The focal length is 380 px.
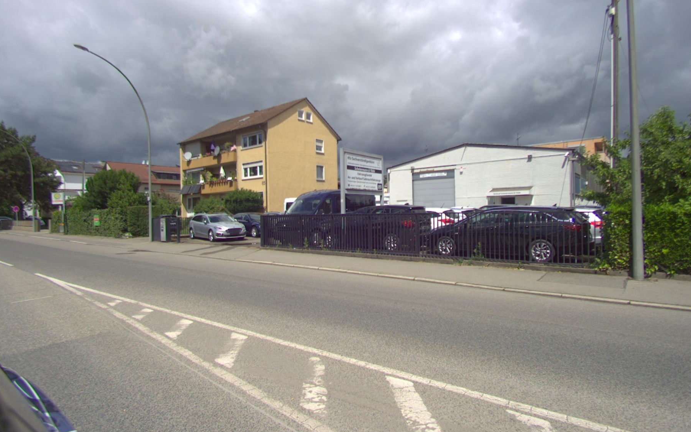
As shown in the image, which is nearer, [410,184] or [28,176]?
[410,184]

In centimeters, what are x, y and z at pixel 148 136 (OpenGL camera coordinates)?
(-1118, 438, -2145)

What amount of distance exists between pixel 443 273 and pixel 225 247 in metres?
10.9

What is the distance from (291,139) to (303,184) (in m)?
4.34

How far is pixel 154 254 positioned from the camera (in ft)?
52.3

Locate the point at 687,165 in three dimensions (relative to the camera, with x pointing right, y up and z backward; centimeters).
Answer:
(697, 100, -785)

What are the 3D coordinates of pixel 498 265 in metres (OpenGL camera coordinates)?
(3.91, -1.24, -9.83)

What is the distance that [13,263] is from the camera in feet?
41.7

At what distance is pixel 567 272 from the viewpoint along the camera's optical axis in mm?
8811

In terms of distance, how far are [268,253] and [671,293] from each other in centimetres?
1147

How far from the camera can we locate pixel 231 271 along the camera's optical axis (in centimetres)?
1046

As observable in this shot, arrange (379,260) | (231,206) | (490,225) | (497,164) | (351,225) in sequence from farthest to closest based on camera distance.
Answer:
1. (231,206)
2. (497,164)
3. (351,225)
4. (379,260)
5. (490,225)

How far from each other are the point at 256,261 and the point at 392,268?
4.88 metres

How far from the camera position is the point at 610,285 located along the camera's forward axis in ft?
24.6

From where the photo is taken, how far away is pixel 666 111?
8.13 m

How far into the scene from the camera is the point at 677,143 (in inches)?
325

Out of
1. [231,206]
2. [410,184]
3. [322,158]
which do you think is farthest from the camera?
[322,158]

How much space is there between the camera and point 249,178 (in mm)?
35269

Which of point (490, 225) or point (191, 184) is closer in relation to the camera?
point (490, 225)

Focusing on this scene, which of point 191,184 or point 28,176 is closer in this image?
point 191,184

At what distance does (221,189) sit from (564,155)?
96.3 feet

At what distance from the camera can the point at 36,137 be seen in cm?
4627

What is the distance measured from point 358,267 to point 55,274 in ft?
25.9
